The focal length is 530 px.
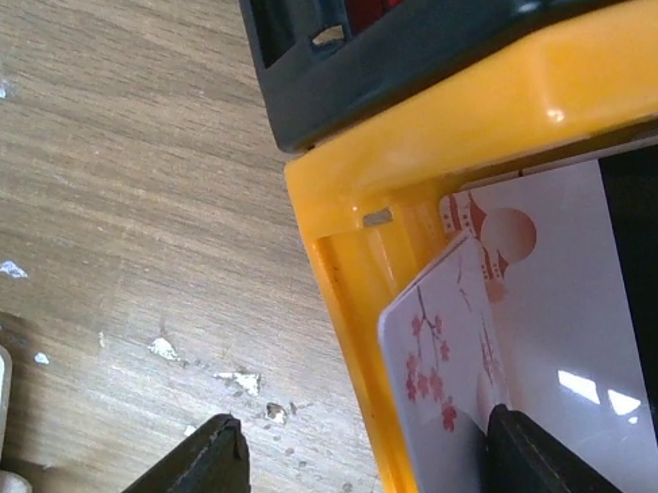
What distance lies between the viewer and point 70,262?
0.151 metres

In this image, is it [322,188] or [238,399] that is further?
[238,399]

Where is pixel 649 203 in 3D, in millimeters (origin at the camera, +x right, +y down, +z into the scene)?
(66, -9, 105)

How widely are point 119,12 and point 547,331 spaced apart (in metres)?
0.130

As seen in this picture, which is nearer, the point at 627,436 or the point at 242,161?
the point at 627,436

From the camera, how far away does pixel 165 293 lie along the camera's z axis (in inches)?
5.74

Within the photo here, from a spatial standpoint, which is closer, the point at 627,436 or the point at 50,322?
the point at 627,436

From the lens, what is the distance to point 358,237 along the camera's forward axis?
83mm

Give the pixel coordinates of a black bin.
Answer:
(389,69)

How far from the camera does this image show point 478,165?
6.0 centimetres

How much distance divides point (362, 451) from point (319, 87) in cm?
10.1

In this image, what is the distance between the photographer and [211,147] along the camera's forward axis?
0.137 metres

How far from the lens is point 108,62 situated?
0.140m

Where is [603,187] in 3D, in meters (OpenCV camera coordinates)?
(0.057, -0.012, 0.107)

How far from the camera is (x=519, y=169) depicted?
11.2 cm

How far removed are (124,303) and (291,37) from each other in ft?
0.312

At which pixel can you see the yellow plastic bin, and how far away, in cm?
[470, 110], 5.7 cm

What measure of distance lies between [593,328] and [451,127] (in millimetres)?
76

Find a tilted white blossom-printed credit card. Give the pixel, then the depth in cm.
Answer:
(438, 368), 7.8 cm

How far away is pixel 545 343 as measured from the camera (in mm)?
117
